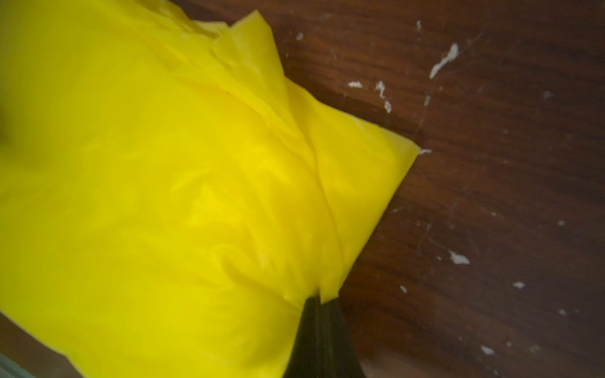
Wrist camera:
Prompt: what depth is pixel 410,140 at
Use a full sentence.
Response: The range from the camera to pixel 410,140 is 3.4 in.

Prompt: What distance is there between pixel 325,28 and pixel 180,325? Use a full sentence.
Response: Measured in 3D, the distance from pixel 325,28 to pixel 180,325 is 5.3 in.

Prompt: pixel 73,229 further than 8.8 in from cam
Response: no

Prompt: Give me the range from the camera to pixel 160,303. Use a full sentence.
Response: The camera sees pixel 160,303 at a depth of 3.8 in.

